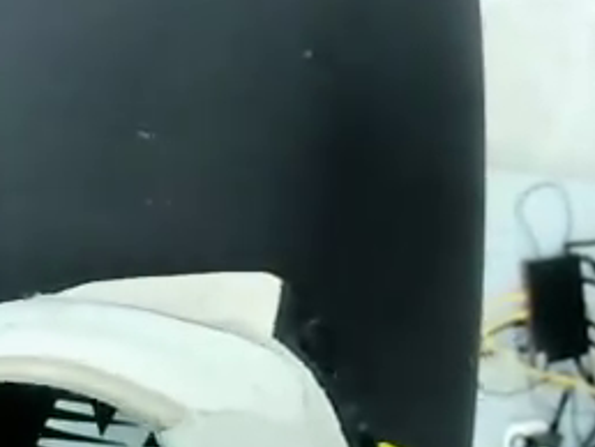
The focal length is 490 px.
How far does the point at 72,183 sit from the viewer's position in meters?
0.17

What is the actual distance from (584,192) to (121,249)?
91.7 centimetres

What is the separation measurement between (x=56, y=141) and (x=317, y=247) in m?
0.11

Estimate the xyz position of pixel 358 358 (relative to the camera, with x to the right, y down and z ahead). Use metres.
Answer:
(0.021, 0.047, 0.163)

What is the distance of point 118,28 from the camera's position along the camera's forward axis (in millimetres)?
172

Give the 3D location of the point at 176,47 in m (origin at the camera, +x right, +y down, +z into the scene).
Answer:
(-0.046, -0.067, 0.172)

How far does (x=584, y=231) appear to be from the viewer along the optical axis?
82.4 centimetres

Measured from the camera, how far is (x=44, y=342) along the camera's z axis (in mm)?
81

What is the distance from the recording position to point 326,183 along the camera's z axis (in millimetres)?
168

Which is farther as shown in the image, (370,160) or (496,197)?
(496,197)

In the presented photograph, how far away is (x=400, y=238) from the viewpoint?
0.17m

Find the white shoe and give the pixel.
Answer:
(176,390)

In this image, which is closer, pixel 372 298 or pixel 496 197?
pixel 372 298

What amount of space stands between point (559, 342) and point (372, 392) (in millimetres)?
781

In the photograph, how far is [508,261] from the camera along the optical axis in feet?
2.70

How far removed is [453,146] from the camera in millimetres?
170

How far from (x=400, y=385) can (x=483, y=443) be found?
76.8 cm
